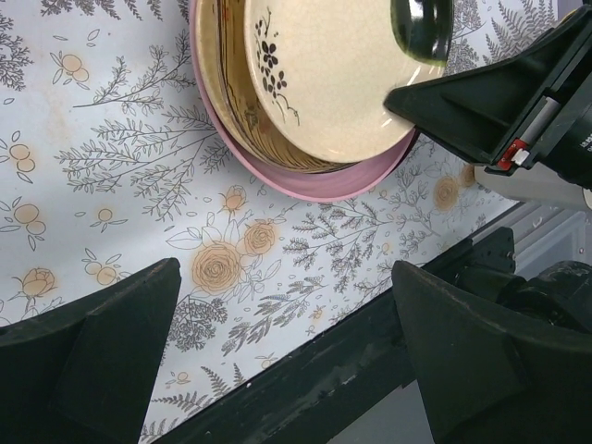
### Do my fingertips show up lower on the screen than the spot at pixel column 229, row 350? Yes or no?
No.

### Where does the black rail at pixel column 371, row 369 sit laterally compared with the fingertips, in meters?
Right: 0.089 meters.

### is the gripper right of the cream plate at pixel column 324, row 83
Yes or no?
No.

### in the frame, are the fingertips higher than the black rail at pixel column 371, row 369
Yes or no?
Yes.

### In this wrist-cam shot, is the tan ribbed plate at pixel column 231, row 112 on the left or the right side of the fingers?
Left.

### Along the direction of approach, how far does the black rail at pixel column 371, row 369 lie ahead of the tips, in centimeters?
Approximately 4.8 centimeters.

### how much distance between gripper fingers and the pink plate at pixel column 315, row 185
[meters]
Approximately 0.132 meters.

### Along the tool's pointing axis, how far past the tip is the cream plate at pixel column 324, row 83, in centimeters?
Approximately 13.2 centimeters.

